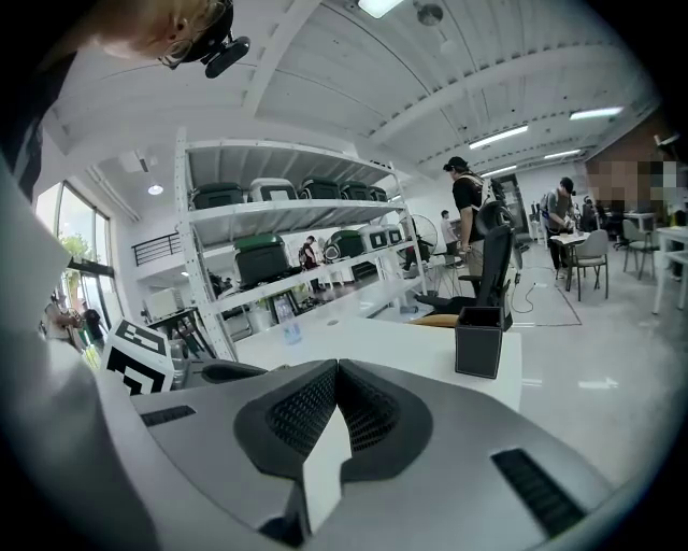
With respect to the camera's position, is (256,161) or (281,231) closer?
(256,161)

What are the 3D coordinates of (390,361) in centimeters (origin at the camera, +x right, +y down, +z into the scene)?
(13.5, 22.0, 39.9)

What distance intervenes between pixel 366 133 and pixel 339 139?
669 mm

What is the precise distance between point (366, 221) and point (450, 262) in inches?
45.62

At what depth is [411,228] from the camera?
5.482 feet

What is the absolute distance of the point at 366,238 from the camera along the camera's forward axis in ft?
4.572

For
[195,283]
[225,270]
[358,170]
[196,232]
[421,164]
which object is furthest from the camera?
[225,270]

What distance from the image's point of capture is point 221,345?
58.4 cm

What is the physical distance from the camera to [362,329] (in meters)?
0.626

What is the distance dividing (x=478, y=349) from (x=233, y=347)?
127.8cm

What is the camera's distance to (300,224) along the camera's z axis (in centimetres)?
134.2

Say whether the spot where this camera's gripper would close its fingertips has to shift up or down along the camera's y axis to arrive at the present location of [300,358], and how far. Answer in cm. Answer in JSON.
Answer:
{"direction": "down", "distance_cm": 23.0}

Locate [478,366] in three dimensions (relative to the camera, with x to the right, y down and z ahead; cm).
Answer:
(26.8, 16.9, 23.5)

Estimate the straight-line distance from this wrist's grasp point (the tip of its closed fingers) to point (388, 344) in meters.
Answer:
0.427

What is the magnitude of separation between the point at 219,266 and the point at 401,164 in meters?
6.117

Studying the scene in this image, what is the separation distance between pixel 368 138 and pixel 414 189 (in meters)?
2.871

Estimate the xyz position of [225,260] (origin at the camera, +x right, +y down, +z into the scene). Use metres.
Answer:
(-4.047, -0.640, 4.989)

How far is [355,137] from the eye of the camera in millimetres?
1932

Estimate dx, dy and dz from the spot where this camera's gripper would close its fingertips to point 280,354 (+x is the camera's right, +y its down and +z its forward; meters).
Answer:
(-0.239, 0.254, 0.498)

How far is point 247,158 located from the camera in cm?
80.0

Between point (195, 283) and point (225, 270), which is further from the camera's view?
point (225, 270)

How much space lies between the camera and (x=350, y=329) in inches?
25.81

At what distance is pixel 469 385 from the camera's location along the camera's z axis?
233mm

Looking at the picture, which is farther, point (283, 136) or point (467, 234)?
point (283, 136)

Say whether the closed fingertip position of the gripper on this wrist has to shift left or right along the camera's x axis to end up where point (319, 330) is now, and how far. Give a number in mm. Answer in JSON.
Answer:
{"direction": "left", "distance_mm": 89}

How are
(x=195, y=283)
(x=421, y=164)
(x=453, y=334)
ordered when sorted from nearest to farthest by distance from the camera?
(x=453, y=334)
(x=195, y=283)
(x=421, y=164)

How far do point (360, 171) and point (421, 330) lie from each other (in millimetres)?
1525
